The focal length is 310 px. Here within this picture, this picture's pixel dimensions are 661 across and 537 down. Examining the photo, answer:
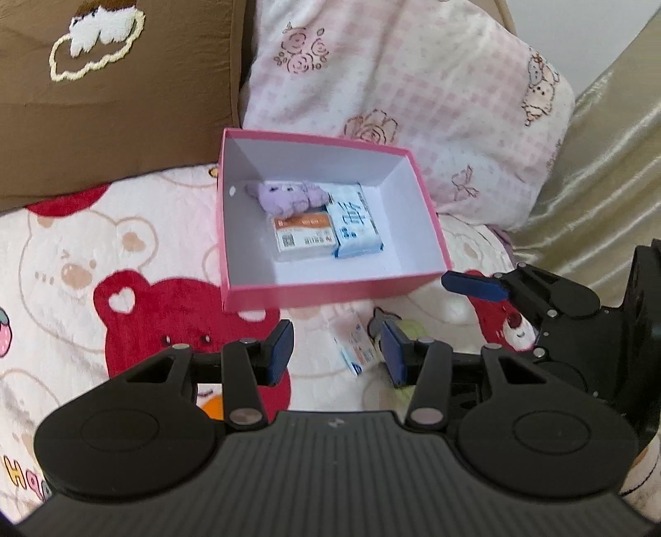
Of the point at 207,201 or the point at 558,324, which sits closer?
the point at 558,324

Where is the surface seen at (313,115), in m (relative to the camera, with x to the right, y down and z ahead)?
(-0.032, -0.207, 0.410)

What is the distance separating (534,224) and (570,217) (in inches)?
5.43

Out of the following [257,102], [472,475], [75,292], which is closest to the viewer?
[472,475]

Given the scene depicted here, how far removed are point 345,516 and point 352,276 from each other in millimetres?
418

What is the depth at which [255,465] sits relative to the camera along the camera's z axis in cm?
4.8

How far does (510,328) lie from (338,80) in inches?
21.28

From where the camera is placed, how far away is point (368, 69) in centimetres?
36.2

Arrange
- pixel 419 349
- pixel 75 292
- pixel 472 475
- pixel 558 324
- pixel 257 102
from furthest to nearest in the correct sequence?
pixel 257 102, pixel 75 292, pixel 558 324, pixel 419 349, pixel 472 475

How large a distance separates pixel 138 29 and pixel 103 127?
12.9 cm

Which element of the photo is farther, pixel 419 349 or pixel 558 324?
pixel 558 324

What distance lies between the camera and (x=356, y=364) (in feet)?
1.266

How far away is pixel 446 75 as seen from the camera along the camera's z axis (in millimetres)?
386

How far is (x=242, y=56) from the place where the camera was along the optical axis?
0.355m

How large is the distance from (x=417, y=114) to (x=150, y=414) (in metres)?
0.498

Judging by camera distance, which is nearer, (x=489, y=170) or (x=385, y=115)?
(x=385, y=115)

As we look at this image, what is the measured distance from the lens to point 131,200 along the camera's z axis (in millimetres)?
354

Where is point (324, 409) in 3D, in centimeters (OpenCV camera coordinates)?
(-1.4, 18.9, 35.8)

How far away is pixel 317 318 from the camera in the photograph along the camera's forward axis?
41.1 cm

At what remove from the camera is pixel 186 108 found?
32.6 cm

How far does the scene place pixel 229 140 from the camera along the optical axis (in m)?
0.353

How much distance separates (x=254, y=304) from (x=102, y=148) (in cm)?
29.0

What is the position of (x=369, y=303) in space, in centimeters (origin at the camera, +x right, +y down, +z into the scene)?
(5.0, 6.5, 45.3)
